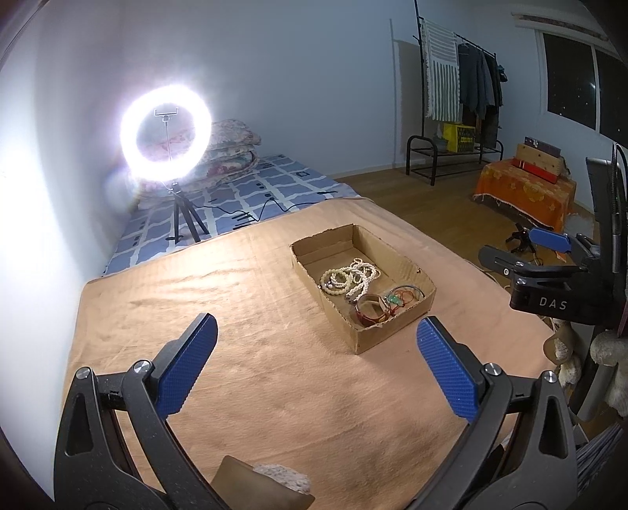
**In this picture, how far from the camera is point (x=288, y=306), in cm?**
Around 44.1 cm

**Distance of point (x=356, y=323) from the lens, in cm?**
Around 38.7 cm

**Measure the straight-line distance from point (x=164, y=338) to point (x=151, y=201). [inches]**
Around 36.9 in

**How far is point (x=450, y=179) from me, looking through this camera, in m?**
Around 1.918 m

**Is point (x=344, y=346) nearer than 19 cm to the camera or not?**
No

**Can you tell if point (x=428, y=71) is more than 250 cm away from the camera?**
No

